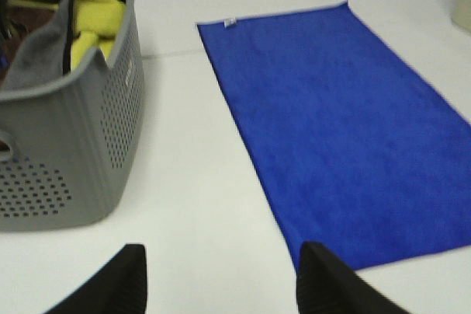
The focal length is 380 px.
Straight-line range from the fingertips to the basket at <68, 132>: 0.270 m.
